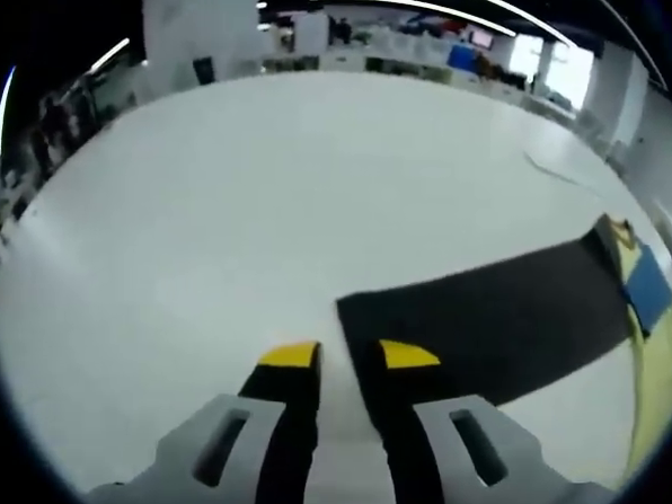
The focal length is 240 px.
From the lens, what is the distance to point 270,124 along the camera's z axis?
12.68 inches

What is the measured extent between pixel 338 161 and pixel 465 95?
2.157ft

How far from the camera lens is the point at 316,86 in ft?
1.643

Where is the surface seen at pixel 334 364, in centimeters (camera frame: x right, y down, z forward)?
(-0.1, 5.9, 11.7)

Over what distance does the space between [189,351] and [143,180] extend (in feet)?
0.882

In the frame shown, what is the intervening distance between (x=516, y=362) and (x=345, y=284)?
0.123 metres

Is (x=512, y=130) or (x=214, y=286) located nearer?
(x=214, y=286)

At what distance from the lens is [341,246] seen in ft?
0.550

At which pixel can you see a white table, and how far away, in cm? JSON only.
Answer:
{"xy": [258, 192], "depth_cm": 20.9}

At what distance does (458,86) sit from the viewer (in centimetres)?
150.7

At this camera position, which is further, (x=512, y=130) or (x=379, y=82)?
(x=379, y=82)

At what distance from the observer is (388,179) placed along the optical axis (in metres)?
0.220

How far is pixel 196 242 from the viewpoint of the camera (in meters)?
0.170

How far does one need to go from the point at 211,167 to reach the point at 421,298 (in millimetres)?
261

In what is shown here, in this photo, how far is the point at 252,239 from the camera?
172 millimetres

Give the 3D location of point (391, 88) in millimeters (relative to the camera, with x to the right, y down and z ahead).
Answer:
(141, -421, 502)

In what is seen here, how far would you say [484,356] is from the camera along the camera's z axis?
110 millimetres

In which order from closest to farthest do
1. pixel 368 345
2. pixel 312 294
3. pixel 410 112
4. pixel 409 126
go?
pixel 368 345
pixel 312 294
pixel 409 126
pixel 410 112
